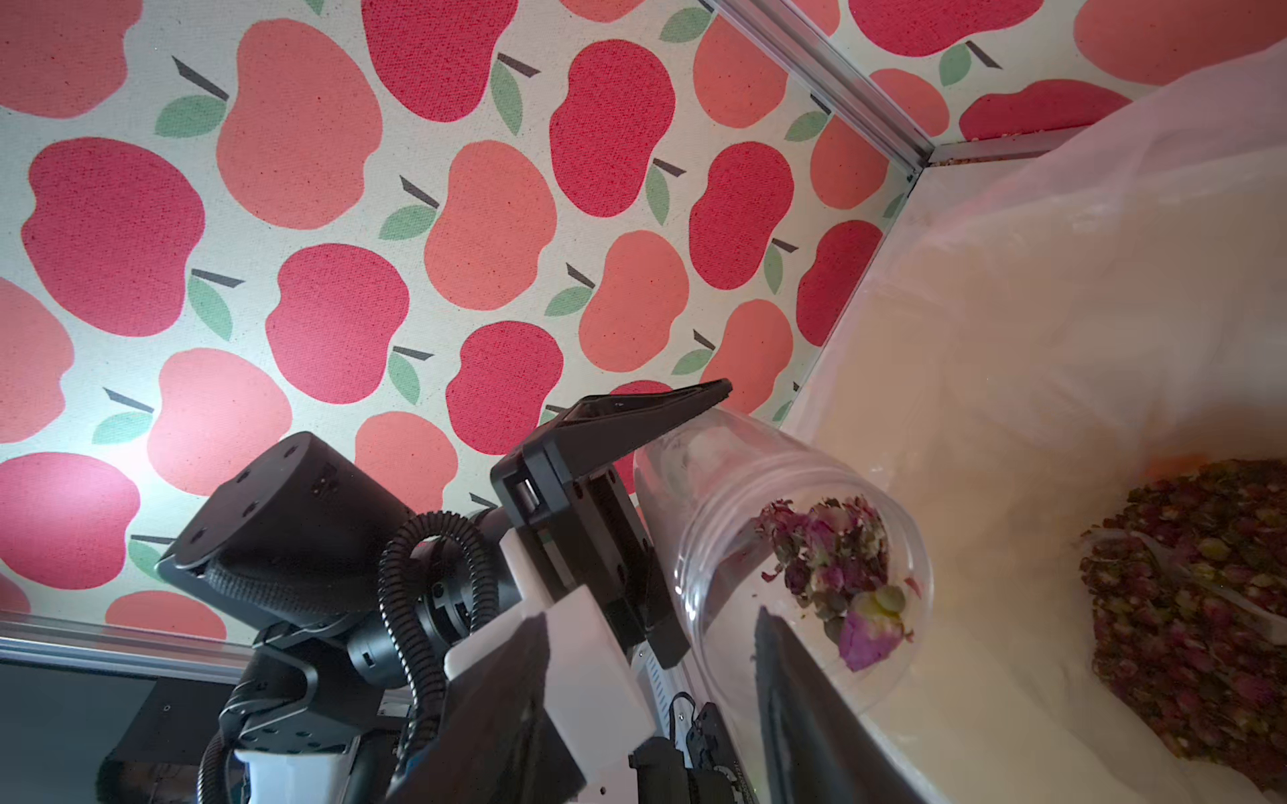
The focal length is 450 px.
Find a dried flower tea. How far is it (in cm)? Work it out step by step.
Pixel: (833, 556)
Opposite edges: (797, 602), (887, 537)
Apparent span = sqrt((887 - 797)^2 + (602 - 537)^2) = 111 px
Actual span: about 3.1 cm
Depth = focal length * actual span / apparent span = 450 * 3.1 / 111 = 12.6 cm
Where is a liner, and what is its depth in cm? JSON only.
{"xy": [1046, 313], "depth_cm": 19.2}
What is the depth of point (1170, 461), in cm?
27.1
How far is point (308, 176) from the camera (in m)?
0.48
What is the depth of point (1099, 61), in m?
0.41
